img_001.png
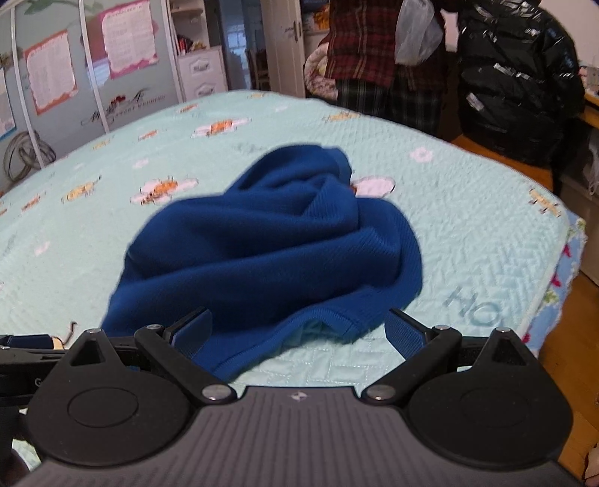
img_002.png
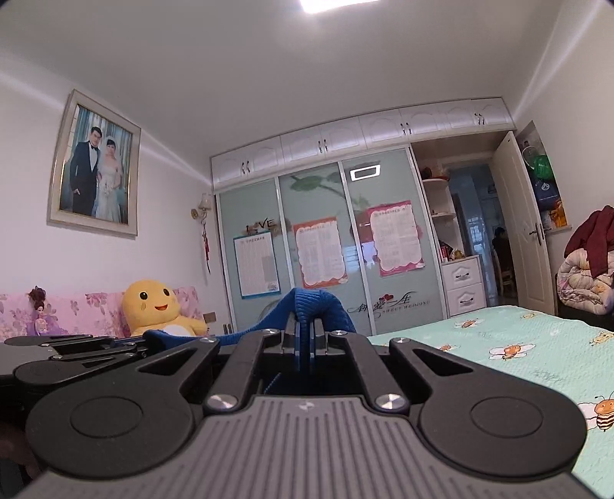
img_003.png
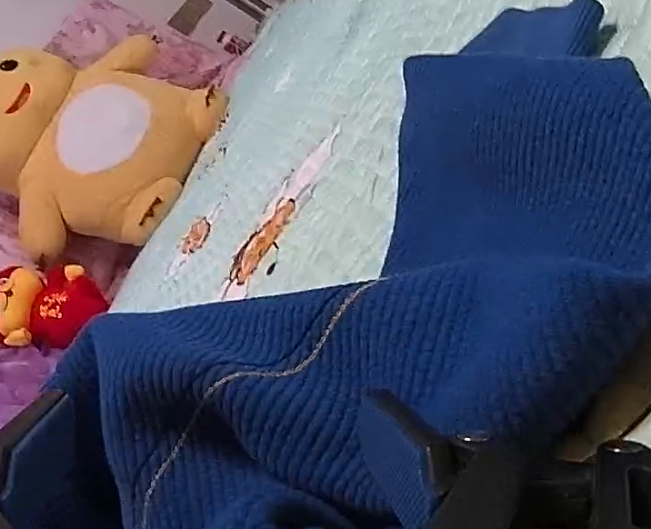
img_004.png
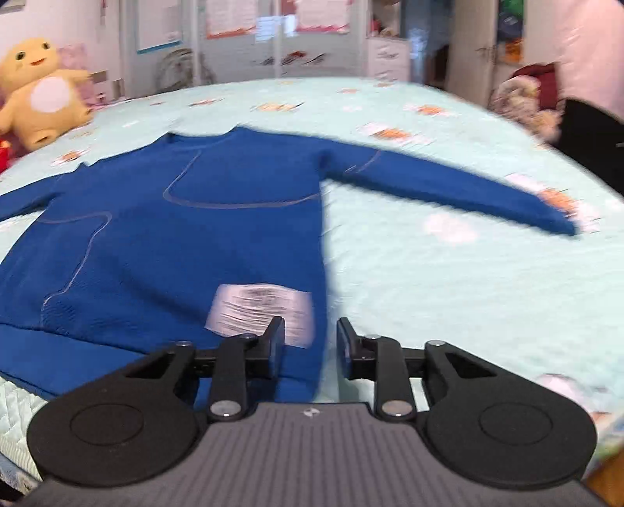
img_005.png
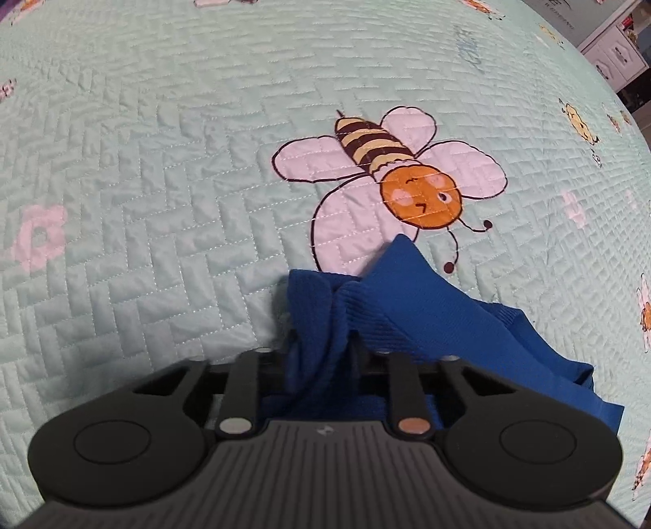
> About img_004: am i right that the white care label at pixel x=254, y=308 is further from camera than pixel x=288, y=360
yes
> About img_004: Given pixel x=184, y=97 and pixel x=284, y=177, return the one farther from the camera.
pixel x=184, y=97
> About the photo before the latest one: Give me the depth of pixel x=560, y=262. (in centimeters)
22.8
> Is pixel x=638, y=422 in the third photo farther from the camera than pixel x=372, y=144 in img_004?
no
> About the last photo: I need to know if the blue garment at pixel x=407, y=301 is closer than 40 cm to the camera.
yes
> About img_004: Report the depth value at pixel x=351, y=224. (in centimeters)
26.6
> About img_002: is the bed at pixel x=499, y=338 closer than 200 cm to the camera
yes
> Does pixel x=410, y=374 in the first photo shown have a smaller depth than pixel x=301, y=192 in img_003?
yes
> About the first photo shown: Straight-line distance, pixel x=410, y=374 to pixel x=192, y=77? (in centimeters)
247.7
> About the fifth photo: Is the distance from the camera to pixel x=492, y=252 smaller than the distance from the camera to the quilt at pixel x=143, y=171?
no
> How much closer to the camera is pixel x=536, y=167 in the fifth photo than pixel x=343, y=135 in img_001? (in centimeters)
29.5
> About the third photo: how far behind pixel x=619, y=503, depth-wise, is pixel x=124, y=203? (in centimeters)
125.5
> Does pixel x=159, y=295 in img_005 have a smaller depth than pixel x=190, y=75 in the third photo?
yes
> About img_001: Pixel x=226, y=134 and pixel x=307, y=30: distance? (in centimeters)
221.6
